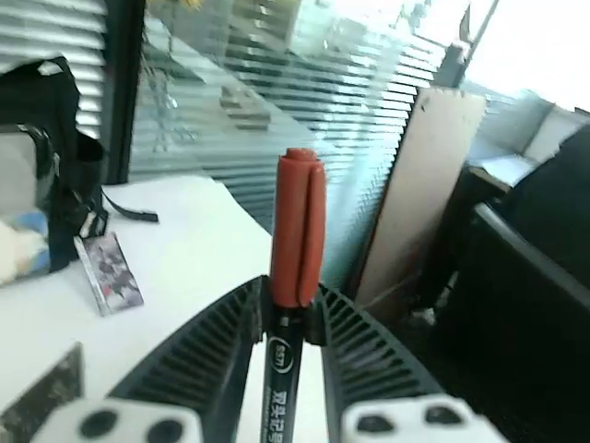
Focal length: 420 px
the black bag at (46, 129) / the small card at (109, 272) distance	15.3 centimetres.
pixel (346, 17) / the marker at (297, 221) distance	77.1 centimetres.
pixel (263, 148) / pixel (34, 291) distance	50.7 centimetres.
